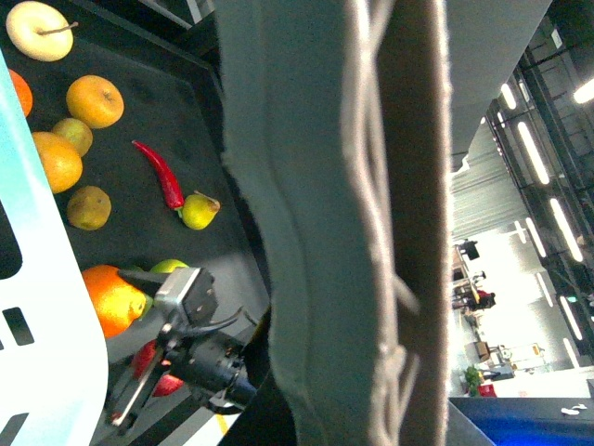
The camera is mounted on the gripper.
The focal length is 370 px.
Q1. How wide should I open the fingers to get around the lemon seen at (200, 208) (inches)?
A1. My estimate is 2.4 inches.

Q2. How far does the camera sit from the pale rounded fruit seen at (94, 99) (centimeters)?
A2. It's roughly 57.0 centimeters from the lens.

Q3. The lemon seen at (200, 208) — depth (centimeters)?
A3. Close to 73.7 centimeters.

